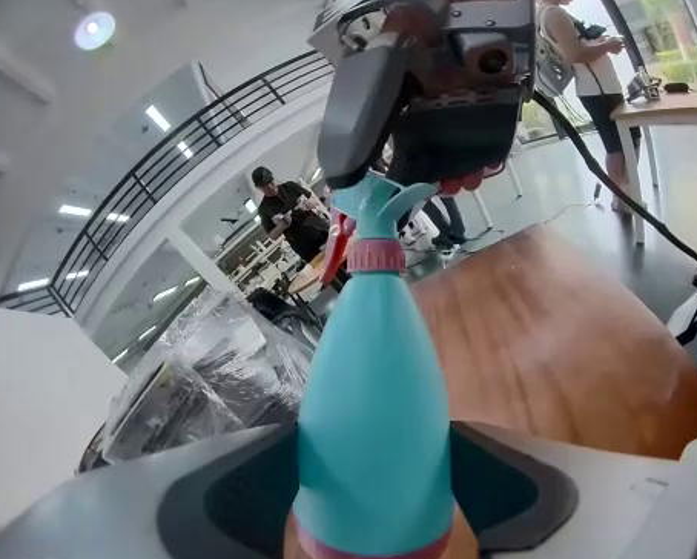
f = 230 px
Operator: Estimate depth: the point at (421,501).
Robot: Around 54 mm
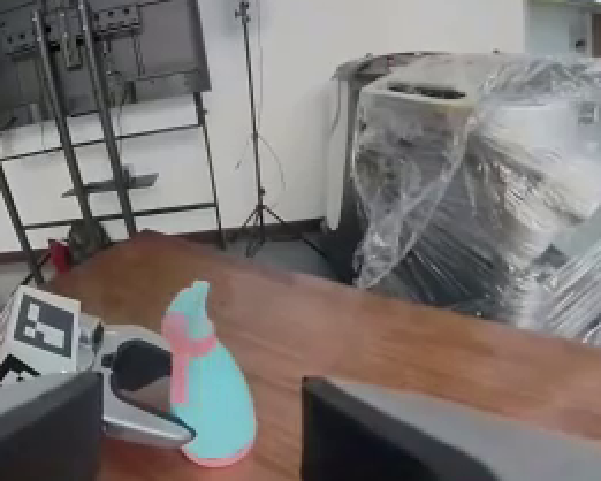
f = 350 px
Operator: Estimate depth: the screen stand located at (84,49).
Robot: Around 1116 mm
